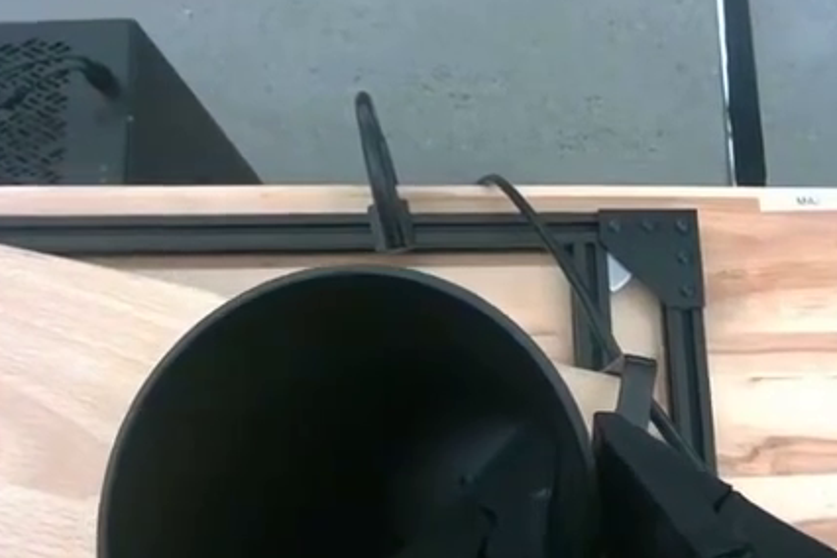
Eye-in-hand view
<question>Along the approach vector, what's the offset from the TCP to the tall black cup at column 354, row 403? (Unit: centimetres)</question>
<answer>3 cm.</answer>
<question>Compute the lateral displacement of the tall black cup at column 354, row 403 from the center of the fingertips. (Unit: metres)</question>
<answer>Left 0.05 m.</answer>
